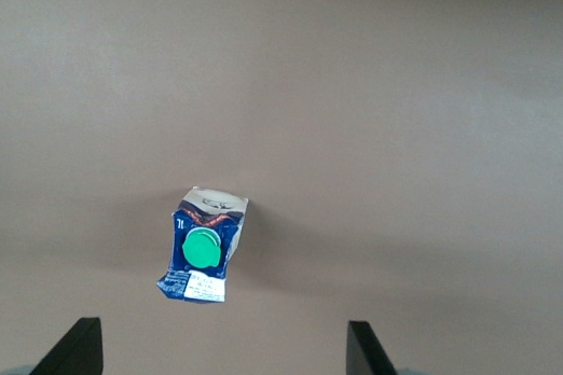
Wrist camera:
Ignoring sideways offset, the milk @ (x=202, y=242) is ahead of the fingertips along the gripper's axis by 0.18 m.
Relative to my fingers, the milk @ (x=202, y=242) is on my left.
